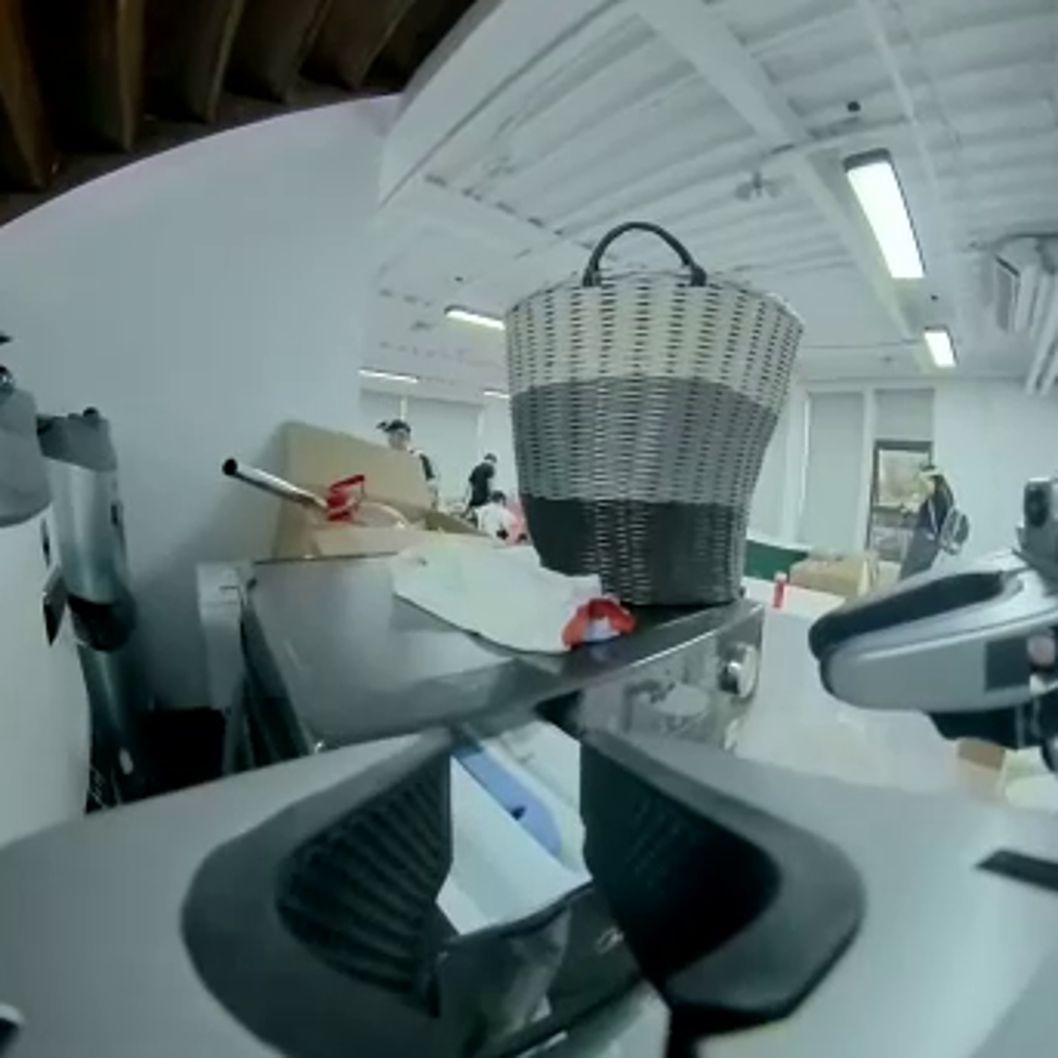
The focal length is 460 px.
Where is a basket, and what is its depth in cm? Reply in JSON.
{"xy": [646, 380], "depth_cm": 53.2}
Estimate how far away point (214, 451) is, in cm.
139.6
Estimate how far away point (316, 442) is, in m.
1.559
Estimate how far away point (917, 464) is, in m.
4.142
